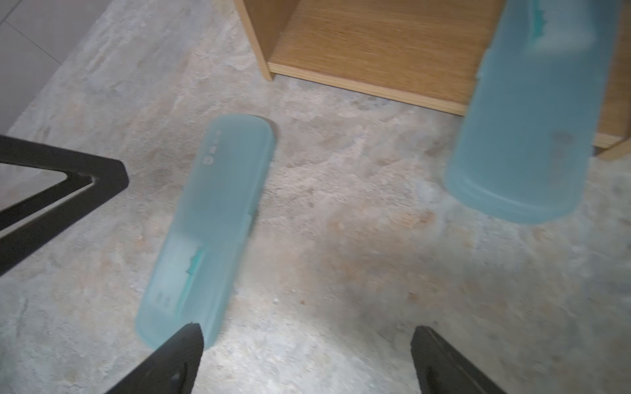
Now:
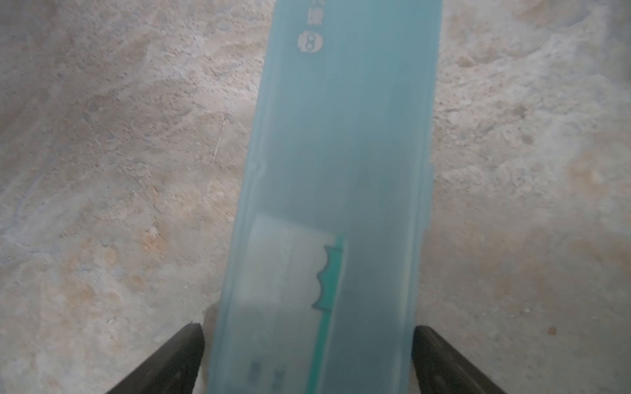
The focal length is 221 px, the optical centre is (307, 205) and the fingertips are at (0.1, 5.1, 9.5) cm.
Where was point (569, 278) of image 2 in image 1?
[317, 276]
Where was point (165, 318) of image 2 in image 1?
[136, 277]
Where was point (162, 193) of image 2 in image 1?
[147, 220]
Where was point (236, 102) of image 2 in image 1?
[186, 180]
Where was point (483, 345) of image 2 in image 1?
[269, 305]
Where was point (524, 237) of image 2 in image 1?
[299, 253]
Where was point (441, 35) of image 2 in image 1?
[279, 151]
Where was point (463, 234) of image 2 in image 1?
[271, 249]
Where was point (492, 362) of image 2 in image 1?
[271, 314]
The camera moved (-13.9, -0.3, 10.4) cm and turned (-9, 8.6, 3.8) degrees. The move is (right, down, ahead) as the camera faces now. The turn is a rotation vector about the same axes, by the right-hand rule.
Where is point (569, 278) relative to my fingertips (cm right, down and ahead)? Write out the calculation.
Match in image 1: (317, 276)
Lens distortion: small
Without the rotation = (317, 276) rotated by (9, -8.6, -3.8) degrees = (287, 240)
Shift in x = 287 − 569 = -282 px
Pixels from centre = 287 − 307 = -20 px
Depth = (focal length × move right − pixels from centre × move ahead) ÷ shift = (221 × (-13.9) − (-20) × 10.4) ÷ (-282) = (-3071.9 − (-208)) ÷ (-282) = -2863.9 ÷ (-282) = 10.2 cm
Right of the camera ≈ 12.1 cm
Down from the camera ≈ 3.1 cm
From the fingertips = (right, down, depth) − fingertips = (12.1, 3.1, 10.2) − (0.1, 5.1, 9.5) = (12.0, -2.0, 0.7) cm
Between the fingers? no
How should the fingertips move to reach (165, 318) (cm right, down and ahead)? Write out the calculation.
Match in image 1: (136, 277)
Lens distortion: small
Without the rotation = (136, 277) rotated by (9, -8.6, -3.8) degrees = (90, 260)
Shift in x = 90 − 165 = -75 px
Pixels from centre = 90 − 307 = -217 px
Depth = (focal length × move right − pixels from centre × move ahead) ÷ shift = (221 × (-13.9) − (-217) × 10.4) ÷ (-75) = (-3071.9 − (-2256.8)) ÷ (-75) = -815.1 ÷ (-75) = 10.9 cm
Right of the camera ≈ -7.1 cm
Down from the camera ≈ 5.1 cm
From the fingertips = (right, down, depth) − fingertips = (-7.1, 5.1, 10.9) − (0.1, 5.1, 9.5) = (-7.2, 0.0, 1.4) cm
Between the fingers? no
